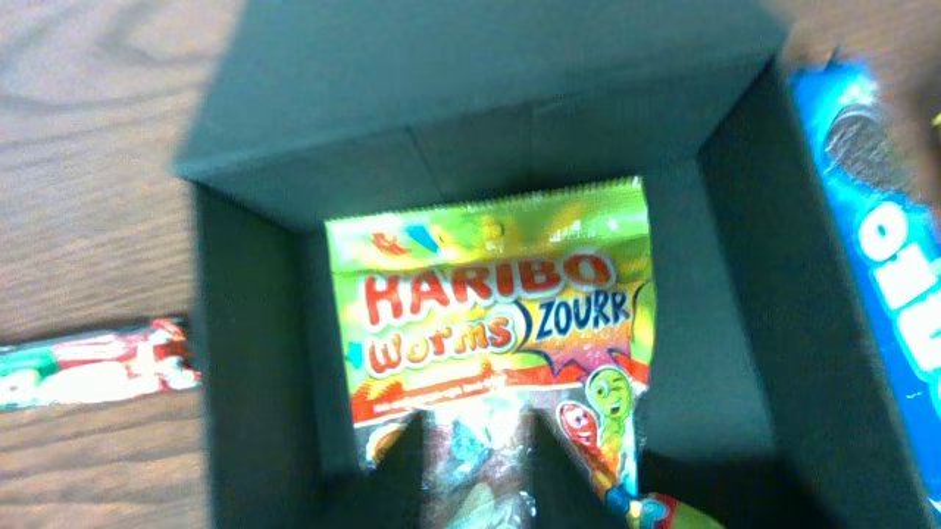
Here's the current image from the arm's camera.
fingertips to the glossy multicoloured Haribo gummy bag seen at (497, 294) under 2.5 inches? Write 1 for yes and 0 for no.
Answer:
0
